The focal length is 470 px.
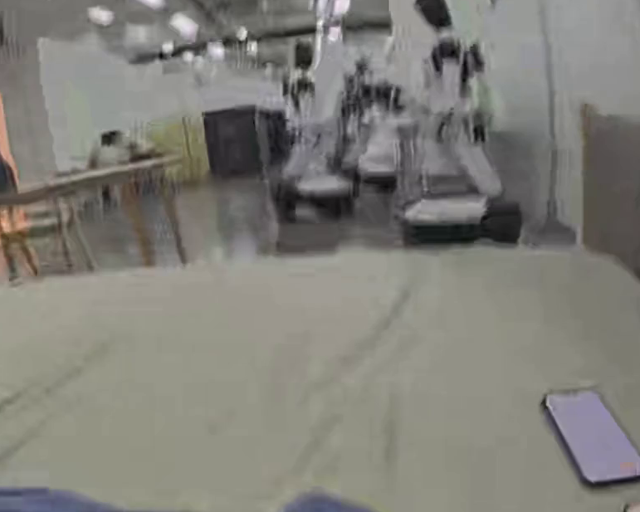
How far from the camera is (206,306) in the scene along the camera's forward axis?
94.7 cm

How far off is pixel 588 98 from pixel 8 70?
762.2 cm

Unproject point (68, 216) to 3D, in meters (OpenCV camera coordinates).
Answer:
(-1.812, -0.340, 3.108)

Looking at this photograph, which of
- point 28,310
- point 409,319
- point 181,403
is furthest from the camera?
point 28,310

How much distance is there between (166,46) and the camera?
7.58 m

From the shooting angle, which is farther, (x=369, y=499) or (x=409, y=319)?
(x=409, y=319)

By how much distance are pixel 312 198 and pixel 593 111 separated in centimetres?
300.9

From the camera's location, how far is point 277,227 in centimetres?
421.1

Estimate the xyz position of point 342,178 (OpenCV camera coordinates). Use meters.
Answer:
(0.204, -0.673, 4.110)

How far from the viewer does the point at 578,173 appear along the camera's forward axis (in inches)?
115.61

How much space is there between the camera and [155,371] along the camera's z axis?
2.224 ft

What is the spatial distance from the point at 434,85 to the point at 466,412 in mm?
2377

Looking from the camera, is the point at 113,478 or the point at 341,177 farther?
the point at 341,177

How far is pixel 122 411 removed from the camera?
56.5 cm

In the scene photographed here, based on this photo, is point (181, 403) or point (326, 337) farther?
point (326, 337)

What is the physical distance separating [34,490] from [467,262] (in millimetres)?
1012

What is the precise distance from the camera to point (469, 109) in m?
2.55

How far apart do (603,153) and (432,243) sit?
1.63m

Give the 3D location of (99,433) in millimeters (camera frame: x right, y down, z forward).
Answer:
(-275, 220, 515)

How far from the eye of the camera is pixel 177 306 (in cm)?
96.2

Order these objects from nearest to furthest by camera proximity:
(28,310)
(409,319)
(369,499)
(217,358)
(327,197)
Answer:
1. (369,499)
2. (217,358)
3. (409,319)
4. (28,310)
5. (327,197)

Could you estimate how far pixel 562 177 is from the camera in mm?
3138

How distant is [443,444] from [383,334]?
0.952 feet
